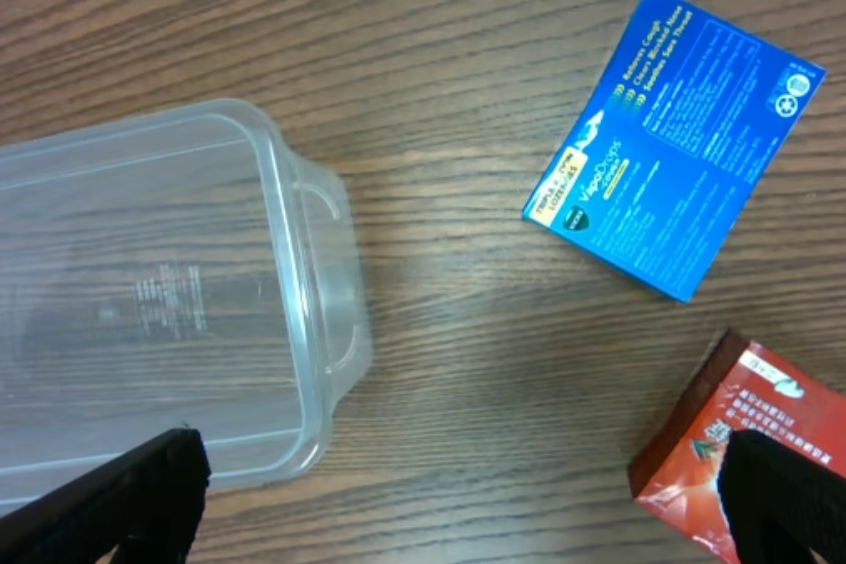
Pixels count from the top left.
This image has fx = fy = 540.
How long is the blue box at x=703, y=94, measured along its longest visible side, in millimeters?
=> Roughly 111 millimeters.
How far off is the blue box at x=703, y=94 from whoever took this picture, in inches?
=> About 8.9 inches from the camera.
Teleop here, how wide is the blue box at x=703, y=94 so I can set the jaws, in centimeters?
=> 7.8 centimeters or so.
